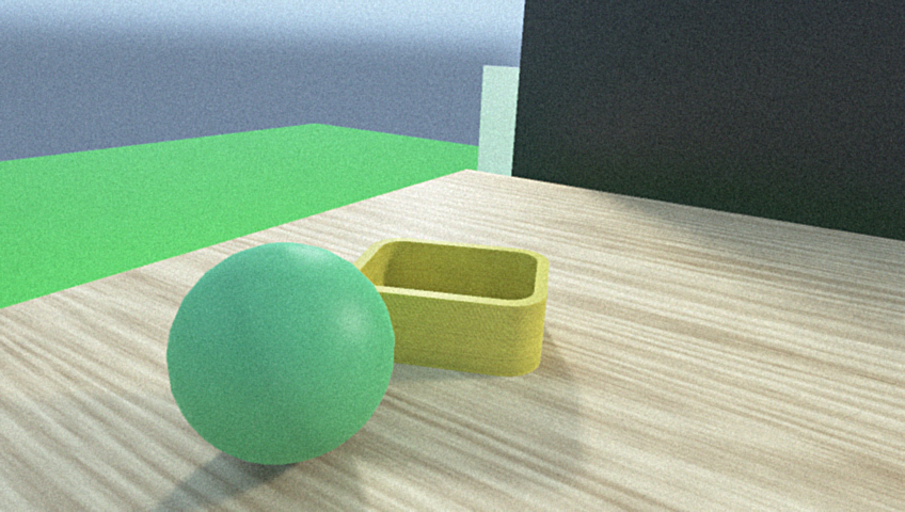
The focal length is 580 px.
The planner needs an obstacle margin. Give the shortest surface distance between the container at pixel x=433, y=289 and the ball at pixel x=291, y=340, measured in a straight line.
Approximately 2.5 cm.
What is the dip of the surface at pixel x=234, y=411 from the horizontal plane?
Approximately 90°.
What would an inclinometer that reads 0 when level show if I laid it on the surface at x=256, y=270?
Approximately 23°.
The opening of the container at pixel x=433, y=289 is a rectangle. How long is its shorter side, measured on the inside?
Approximately 6.5 cm.
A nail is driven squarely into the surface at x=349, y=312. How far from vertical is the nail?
Approximately 50°.
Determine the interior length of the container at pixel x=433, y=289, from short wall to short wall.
Approximately 8.4 cm.
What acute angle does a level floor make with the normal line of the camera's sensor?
Approximately 20°.
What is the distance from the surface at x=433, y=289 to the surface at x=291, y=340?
Approximately 16.8 cm.
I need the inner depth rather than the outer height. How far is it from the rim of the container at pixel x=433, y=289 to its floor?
Approximately 2.9 cm.
